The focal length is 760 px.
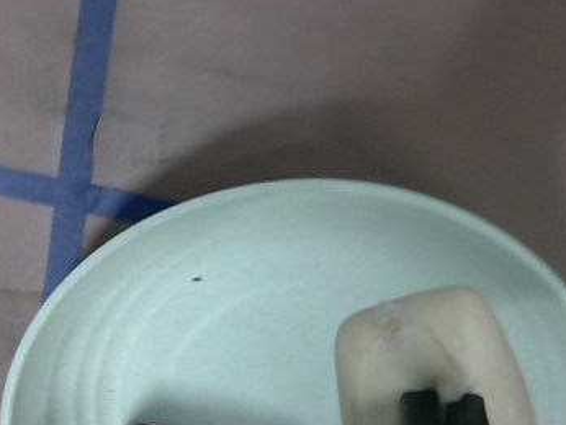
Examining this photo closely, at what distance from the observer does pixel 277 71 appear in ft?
0.805

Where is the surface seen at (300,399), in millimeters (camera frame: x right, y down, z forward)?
(7, 69, 288)

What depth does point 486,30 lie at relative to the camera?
23.5 centimetres

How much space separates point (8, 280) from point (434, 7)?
0.172 meters

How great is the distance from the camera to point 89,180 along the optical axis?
0.263 metres

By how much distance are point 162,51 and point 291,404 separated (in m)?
0.137

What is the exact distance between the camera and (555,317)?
23.4 cm

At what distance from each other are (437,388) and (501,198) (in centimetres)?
11.5

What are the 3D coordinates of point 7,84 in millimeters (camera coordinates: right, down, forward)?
(-87, -41, 253)

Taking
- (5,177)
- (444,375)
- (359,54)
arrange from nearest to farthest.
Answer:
(444,375), (359,54), (5,177)

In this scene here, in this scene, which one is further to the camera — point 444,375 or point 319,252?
point 319,252

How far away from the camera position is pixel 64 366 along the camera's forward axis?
27.9 centimetres

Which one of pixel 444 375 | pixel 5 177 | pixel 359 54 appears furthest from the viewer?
pixel 5 177

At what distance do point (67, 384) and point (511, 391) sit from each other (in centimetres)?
17.4

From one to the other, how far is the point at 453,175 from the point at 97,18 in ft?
0.414

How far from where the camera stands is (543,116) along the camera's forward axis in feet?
0.802

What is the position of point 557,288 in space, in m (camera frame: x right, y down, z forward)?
(0.084, 0.024, 0.225)

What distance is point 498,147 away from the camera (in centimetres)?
25.0

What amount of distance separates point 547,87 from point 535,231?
5.2 centimetres

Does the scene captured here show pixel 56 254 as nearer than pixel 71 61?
No

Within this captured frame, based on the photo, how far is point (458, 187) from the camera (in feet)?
0.840

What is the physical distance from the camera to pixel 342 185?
23.3cm
